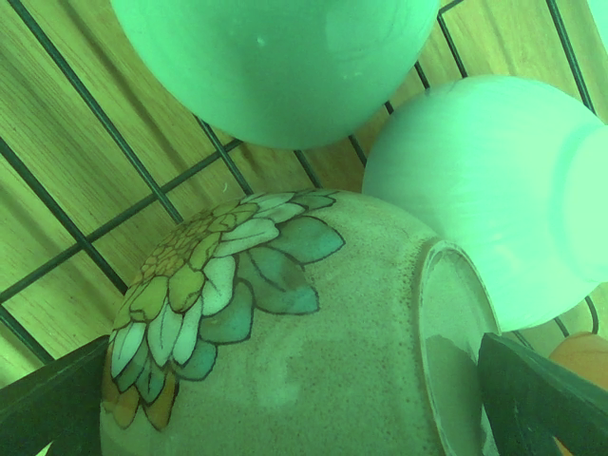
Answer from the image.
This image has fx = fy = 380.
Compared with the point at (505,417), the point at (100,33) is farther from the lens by 4.7 centimeters.
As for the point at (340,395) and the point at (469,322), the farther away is the point at (469,322).
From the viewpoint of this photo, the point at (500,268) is 11.8 centimeters away.
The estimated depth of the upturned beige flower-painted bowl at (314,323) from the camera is 6.8 centimeters.
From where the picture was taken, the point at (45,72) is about 12.2 centimeters away.
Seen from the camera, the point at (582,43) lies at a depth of 29.9 centimeters.
